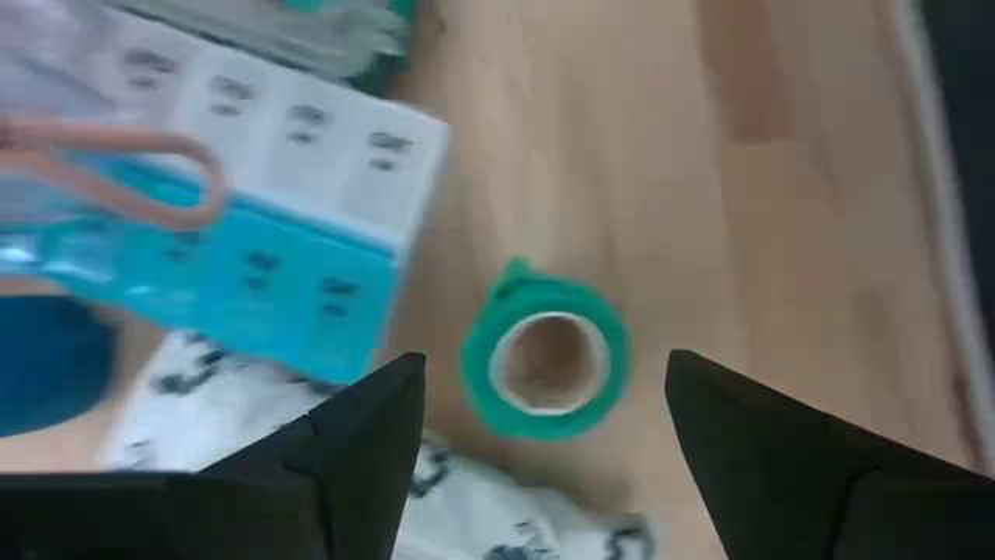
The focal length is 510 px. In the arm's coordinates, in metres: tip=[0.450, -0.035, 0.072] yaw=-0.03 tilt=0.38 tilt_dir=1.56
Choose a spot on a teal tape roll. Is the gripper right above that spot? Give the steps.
Teal tape roll: pixel (543, 361)
Going straight down, the gripper lands at: (527, 336)
Error right in the image ≈ 0.006 m
Error up in the image ≈ -0.010 m
Image right, in the arm's axes = (cos(yaw), sin(yaw)) = (cos(-0.03), sin(-0.03)) = (1.000, -0.030)
Image up, in the arm's axes = (-sin(yaw), cos(yaw)) = (0.030, 1.000)
Move = error right * image right + error up * image up = 0.006 * (1.000, -0.030) + (-0.010) * (0.030, 1.000) = (0.006, -0.010) m
Target = tip + move = (0.450, -0.035) + (0.006, -0.010) = (0.456, -0.045) m
Distance to move = sqrt(0.006^2 + (-0.010)^2) = 0.012 m
Lined up (within 0.02 m)? 0.012 < 0.02, so yes
